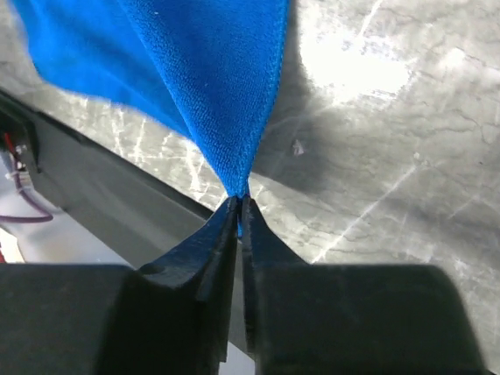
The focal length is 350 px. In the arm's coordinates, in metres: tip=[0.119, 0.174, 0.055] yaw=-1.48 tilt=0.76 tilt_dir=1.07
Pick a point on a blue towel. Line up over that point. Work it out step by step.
Blue towel: pixel (173, 37)
Spot straight below the gripper: (244, 202)
Error right in the image ≈ -0.064 m
Error up in the image ≈ 0.062 m
Image right, in the arm's axes = (cos(yaw), sin(yaw)) = (cos(-1.48), sin(-1.48)) = (0.091, -0.996)
Image up, in the arm's axes = (-sin(yaw), cos(yaw)) = (0.996, 0.091)
Move = error right × image right + error up × image up = -0.064 × (0.091, -0.996) + 0.062 × (0.996, 0.091) = (0.056, 0.069) m
Goal = tip + move = (0.119, 0.174) + (0.056, 0.069) = (0.175, 0.243) m
Length of the move = √(0.056² + 0.069²) = 0.089 m
Lined up to begin with (within 0.02 m)? 0.089 ≥ 0.02, so no
